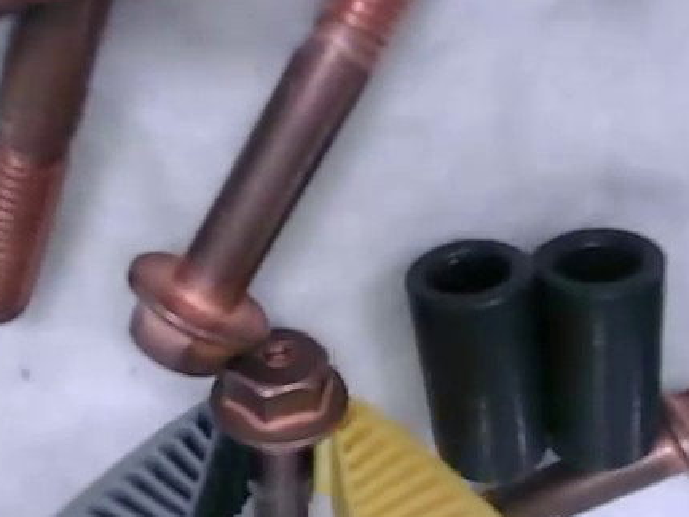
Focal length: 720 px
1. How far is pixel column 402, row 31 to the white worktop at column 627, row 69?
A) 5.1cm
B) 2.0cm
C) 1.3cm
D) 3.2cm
D) 3.2cm
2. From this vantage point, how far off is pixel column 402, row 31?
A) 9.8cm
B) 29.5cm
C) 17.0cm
A) 9.8cm
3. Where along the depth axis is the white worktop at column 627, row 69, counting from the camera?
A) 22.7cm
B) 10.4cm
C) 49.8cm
B) 10.4cm
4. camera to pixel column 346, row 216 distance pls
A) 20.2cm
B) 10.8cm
B) 10.8cm
